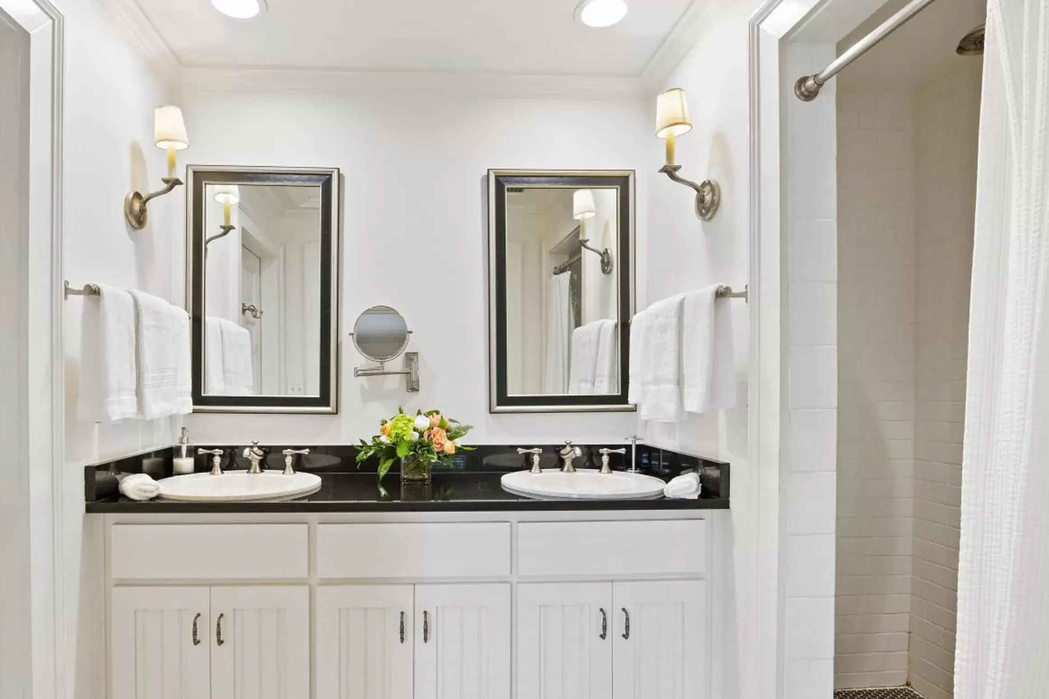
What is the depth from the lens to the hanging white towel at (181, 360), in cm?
211.1
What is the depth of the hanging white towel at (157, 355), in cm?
191.1
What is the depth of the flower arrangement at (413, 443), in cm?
216.4
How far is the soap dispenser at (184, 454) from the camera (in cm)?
228.9
